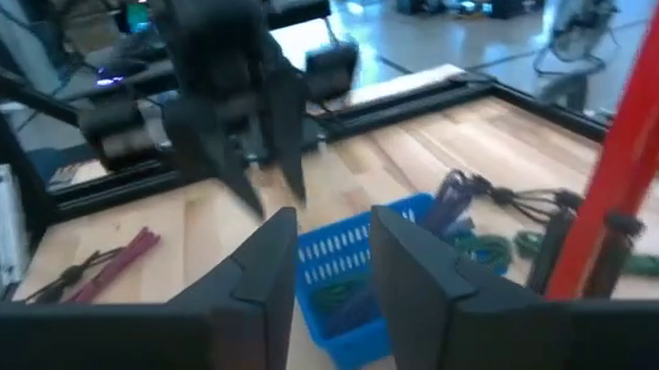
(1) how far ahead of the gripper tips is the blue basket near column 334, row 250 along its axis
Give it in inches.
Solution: 8.7 inches.
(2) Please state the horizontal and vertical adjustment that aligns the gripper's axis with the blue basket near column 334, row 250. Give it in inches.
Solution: Right 0.9 inches; down 6.3 inches.
